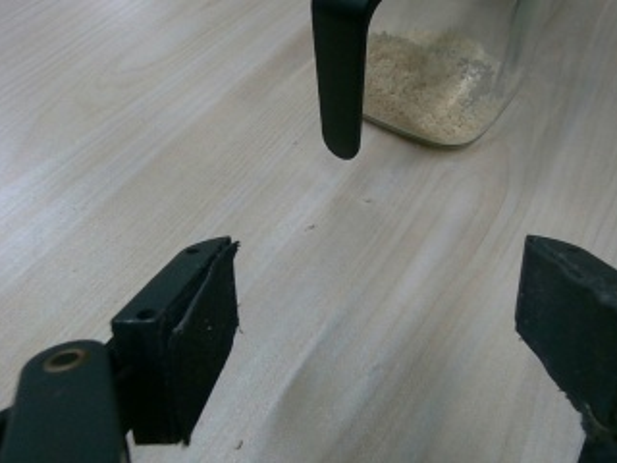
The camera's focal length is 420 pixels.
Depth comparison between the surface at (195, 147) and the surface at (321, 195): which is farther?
Farther: the surface at (195, 147)
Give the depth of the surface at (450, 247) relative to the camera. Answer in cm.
Roughly 14.8 centimetres.
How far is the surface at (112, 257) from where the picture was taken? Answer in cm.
Close to 16.8 centimetres.
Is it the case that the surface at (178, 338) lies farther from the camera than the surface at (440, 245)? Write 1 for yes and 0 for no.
0
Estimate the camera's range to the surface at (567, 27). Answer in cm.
I'd estimate 20.5 centimetres.
